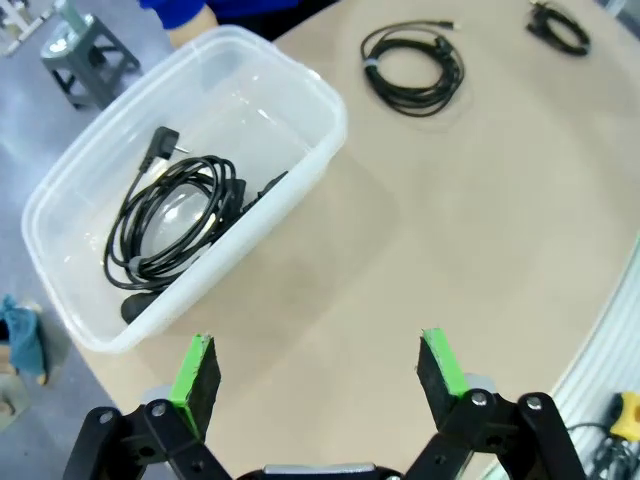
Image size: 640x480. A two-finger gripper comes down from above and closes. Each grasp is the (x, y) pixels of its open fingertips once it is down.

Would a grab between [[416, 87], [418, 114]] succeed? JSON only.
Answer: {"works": true}

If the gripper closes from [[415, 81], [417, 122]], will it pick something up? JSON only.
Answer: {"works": true}

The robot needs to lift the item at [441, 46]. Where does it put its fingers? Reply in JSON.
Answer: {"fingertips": [[431, 78], [466, 90]]}

